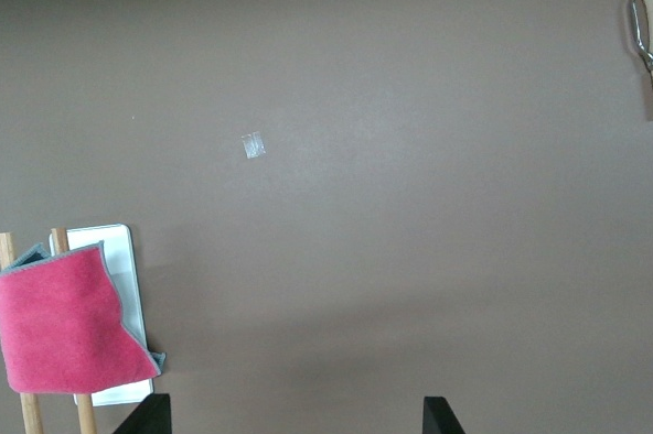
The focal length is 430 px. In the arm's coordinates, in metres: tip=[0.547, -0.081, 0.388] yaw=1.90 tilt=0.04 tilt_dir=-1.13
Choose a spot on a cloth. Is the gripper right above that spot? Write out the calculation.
Cloth: pixel (65, 342)
Where the gripper would land: (331, 262)
Gap right in the image ≈ -0.288 m
Gap up in the image ≈ -0.069 m
Image right, in the arm's axes = (cos(yaw), sin(yaw)) = (cos(1.90), sin(1.90)) = (-0.323, 0.946)
Image up, in the arm's axes = (-sin(yaw), cos(yaw)) = (-0.946, -0.323)
Move = gap right × image right + gap up × image up = -0.288 × (-0.323, 0.946) + (-0.069) × (-0.946, -0.323) = (0.158, -0.250) m
New position = tip + move = (0.547, -0.081) + (0.158, -0.250) = (0.705, -0.331) m
Length of the move = √(0.158² + (-0.250)²) = 0.296 m
Lined up (within 0.02 m)? 0.296 ≥ 0.02, so no
